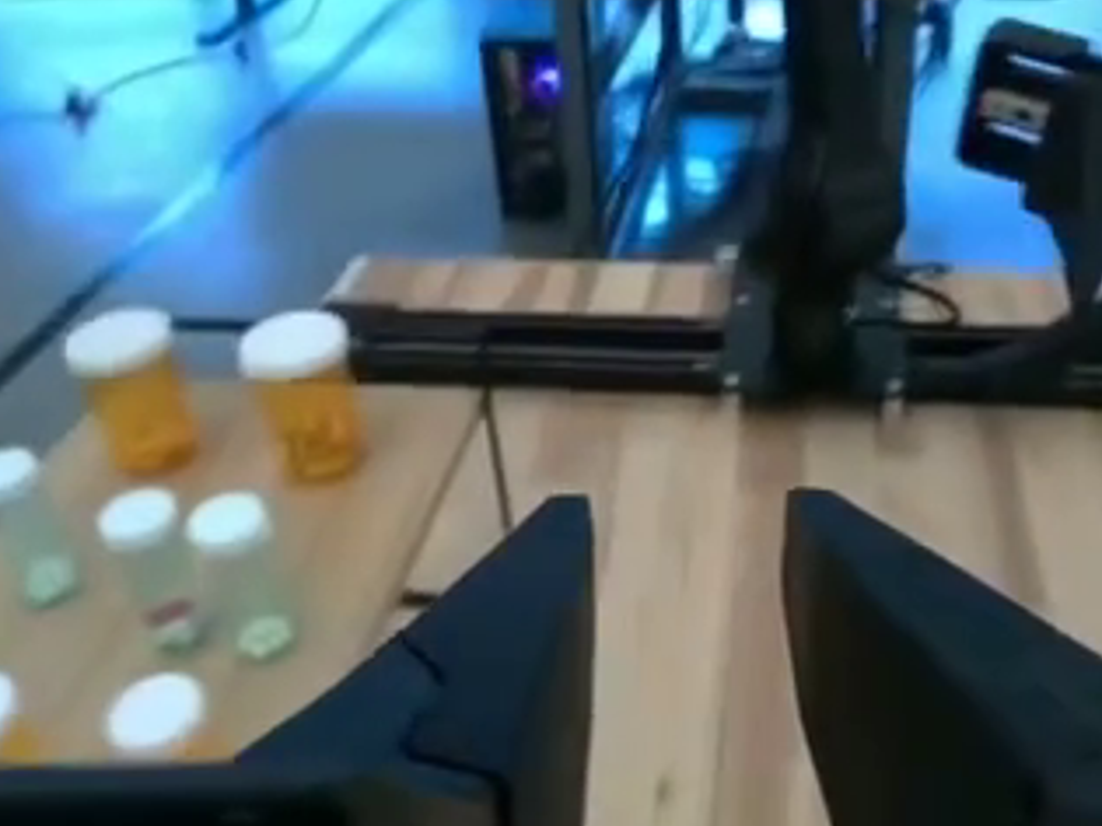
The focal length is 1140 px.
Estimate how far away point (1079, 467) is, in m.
0.706
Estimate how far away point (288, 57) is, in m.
4.075
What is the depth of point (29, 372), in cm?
240.8
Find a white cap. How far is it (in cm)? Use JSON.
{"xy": [295, 348], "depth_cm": 48.1}
